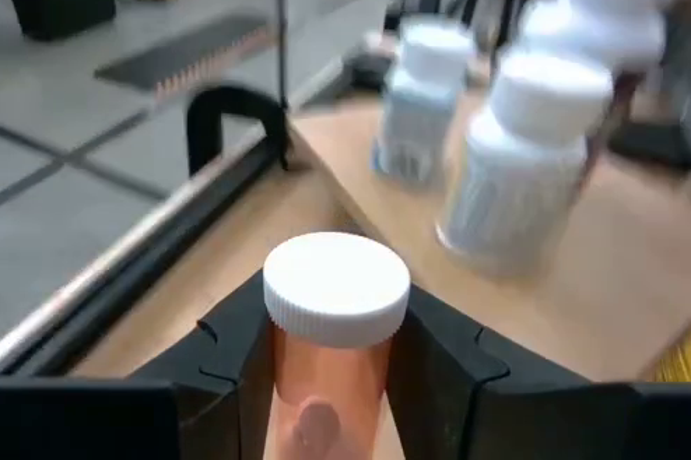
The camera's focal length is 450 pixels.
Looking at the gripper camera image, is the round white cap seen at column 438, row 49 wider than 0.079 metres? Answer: No.
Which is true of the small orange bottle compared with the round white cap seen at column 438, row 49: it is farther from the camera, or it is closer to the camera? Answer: closer
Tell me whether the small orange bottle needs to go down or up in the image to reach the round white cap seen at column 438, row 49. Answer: up
